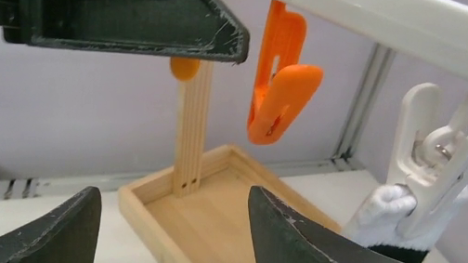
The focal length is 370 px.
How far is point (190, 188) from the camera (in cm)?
62.1
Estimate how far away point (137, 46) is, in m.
0.139
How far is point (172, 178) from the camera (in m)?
0.608
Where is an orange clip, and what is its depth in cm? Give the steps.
Location: (279, 99)
Edge pixels: (257, 70), (319, 82)
Apparent span = sqrt((319 - 257)^2 + (82 - 70)^2) = 63 px
Actual span ≈ 2.3 cm
Distance = focal length * actual span / apparent span = 370 * 2.3 / 63 = 13.5 cm
